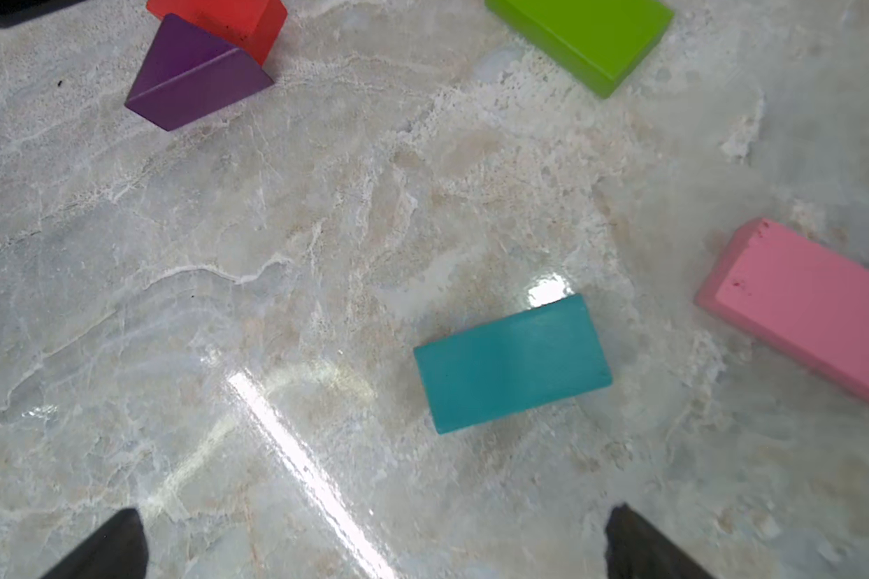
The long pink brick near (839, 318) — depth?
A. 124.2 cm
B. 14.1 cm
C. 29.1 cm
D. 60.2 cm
B
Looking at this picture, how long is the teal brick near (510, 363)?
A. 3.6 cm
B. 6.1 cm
B
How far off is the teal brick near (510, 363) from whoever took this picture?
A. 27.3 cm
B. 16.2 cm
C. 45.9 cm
B
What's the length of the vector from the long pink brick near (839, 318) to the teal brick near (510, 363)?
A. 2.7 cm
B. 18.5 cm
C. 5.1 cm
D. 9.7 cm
D
